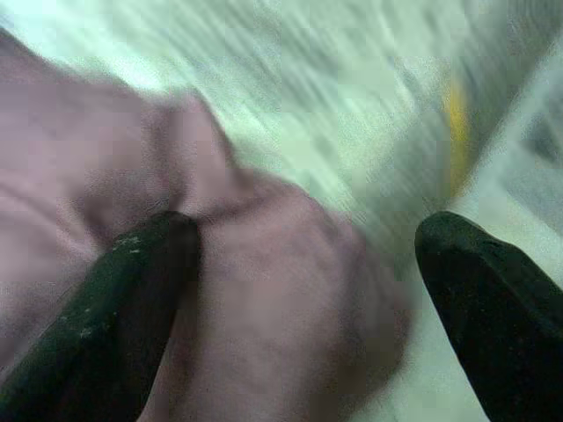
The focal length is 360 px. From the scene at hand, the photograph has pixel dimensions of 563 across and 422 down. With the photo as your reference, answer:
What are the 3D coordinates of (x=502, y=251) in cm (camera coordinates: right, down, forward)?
(4.5, 0.8, 7.2)

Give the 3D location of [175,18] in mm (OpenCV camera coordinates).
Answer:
(-46, -83, 153)

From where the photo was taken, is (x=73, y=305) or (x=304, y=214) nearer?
(x=73, y=305)

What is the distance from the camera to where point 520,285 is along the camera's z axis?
64mm

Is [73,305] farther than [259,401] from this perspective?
No

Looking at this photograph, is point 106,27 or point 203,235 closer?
point 203,235

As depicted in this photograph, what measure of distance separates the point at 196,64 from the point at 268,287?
3.56 inches

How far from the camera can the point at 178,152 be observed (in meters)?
0.107

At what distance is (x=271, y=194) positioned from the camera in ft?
0.366

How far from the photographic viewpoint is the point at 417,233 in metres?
0.099

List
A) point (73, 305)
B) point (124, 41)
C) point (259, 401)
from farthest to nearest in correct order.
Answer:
point (124, 41) > point (259, 401) > point (73, 305)

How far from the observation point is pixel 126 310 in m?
0.063

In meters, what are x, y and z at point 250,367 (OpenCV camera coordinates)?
(-0.009, 0.041, 0.093)

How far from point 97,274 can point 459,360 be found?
3.13 inches

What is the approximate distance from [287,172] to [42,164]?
0.222 feet

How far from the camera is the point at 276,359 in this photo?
0.094 m

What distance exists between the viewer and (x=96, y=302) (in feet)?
0.197

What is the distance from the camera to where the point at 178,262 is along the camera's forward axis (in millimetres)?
87

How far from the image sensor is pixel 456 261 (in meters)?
0.078

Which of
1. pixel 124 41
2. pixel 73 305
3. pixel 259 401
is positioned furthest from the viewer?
pixel 124 41

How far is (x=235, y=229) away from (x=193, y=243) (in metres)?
0.013

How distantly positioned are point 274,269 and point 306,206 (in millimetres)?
23
